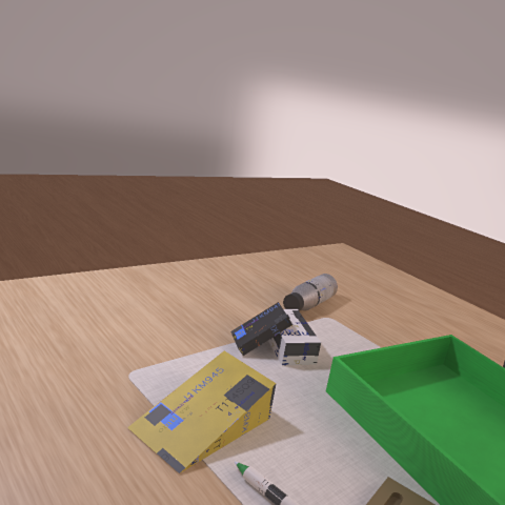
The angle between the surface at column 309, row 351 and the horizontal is 90°.
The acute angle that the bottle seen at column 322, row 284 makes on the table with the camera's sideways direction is 54°.
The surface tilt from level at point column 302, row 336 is 0°.
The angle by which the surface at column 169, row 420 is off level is 20°.
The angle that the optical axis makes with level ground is 19°.
